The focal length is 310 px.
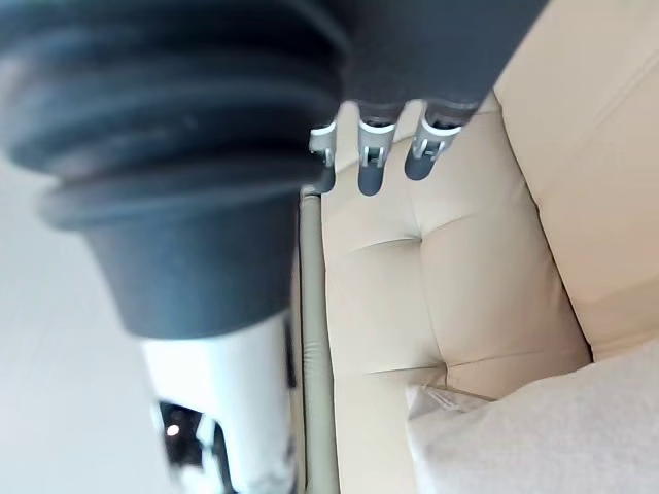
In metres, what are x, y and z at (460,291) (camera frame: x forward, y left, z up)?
(0.468, -0.211, -0.049)

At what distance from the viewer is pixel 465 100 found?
0.07 metres

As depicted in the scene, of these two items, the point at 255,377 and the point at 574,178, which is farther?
the point at 574,178

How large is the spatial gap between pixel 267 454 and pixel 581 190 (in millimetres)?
432

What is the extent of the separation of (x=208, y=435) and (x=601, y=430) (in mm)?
165

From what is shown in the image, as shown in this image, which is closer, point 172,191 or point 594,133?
point 172,191

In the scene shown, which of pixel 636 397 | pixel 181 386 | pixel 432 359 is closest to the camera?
pixel 181 386

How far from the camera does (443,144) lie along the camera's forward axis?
14.2cm

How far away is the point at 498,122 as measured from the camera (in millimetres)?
506

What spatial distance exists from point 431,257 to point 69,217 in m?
0.52

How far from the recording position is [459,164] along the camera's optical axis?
533 millimetres

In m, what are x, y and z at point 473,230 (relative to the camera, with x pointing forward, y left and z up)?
(0.485, -0.238, 0.046)

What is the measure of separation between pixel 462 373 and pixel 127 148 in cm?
47.9

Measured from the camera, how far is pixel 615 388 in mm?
138

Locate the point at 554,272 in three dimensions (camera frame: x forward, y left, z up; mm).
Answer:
(411, -311, -17)

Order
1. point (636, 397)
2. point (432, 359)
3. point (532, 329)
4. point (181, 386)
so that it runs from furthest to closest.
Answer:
1. point (432, 359)
2. point (532, 329)
3. point (636, 397)
4. point (181, 386)

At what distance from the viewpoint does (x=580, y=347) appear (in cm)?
36.7

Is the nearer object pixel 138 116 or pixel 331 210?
pixel 138 116

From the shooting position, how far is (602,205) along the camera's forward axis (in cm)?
32.0

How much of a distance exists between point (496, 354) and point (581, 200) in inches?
8.37

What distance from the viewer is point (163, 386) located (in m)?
0.07

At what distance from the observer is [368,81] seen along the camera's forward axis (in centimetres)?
6.8

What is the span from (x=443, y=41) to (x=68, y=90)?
0.213 ft
